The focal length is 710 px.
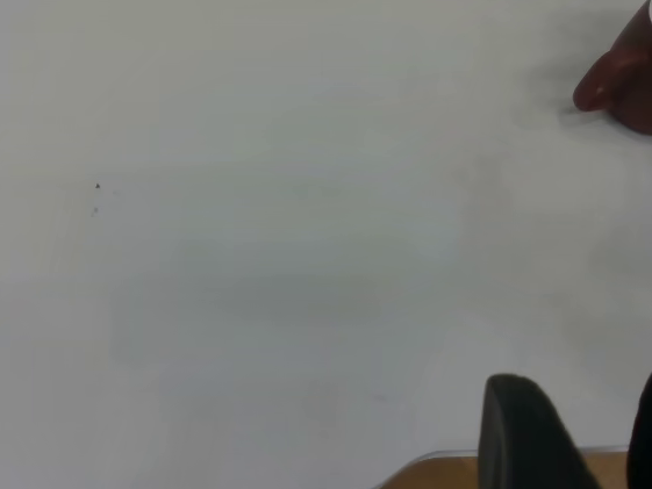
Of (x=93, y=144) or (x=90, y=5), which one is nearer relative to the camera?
(x=93, y=144)

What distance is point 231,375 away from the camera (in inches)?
19.11

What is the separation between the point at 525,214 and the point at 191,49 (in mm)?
311

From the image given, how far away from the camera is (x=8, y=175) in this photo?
55.2cm

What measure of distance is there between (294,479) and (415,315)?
0.141m

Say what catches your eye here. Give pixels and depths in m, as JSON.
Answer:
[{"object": "red cup", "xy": [639, 73], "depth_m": 0.534}]

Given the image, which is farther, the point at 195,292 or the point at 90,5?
the point at 90,5

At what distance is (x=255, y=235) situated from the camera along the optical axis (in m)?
0.535

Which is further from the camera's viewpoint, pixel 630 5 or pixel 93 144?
pixel 630 5

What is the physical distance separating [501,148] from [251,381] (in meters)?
0.273

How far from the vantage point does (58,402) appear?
0.474 metres

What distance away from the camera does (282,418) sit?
47.3cm

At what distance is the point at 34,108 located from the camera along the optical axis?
1.908ft

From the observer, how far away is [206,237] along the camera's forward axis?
1.749 ft

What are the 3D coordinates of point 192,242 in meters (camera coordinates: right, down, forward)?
(-0.100, -0.002, 0.531)

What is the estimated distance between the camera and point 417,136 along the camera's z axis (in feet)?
1.900

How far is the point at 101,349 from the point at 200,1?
32.6 cm

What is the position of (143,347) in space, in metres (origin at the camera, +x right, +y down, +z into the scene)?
(-0.127, 0.072, 0.493)
